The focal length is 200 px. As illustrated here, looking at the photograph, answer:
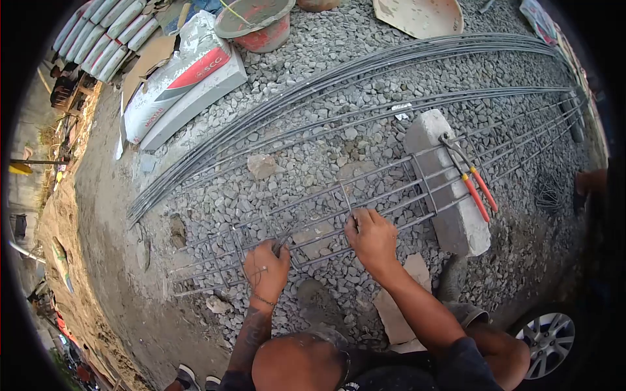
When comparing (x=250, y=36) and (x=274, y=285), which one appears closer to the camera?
(x=274, y=285)

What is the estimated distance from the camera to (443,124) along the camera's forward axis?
374 millimetres

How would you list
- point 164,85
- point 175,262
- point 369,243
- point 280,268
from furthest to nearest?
point 175,262
point 164,85
point 280,268
point 369,243

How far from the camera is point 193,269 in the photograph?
0.623 meters

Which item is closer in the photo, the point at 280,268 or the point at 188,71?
the point at 280,268

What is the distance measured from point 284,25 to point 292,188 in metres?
0.573

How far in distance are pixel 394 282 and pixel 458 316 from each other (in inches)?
11.91

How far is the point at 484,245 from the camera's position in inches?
12.76

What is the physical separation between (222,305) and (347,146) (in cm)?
67.6

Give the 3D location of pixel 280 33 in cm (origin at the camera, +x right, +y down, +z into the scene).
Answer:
(-11.9, -57.7, 49.9)

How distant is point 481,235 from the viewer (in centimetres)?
32.9

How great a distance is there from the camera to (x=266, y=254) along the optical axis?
33.7 cm

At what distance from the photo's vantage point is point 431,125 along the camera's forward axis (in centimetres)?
37.9

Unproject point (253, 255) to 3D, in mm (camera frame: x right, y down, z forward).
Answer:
(-108, 94, 331)

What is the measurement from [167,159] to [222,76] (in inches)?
16.13

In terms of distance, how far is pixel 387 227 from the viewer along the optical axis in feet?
1.002

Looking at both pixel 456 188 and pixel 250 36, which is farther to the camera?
pixel 250 36

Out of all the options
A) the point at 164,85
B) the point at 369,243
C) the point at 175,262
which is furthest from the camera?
the point at 175,262

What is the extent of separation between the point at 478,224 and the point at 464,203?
62 millimetres

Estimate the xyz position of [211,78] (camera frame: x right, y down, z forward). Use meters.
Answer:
(-0.365, -0.431, 0.536)

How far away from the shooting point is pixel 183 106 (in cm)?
55.8

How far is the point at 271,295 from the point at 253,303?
0.037 metres

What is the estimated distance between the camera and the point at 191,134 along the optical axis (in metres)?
0.657
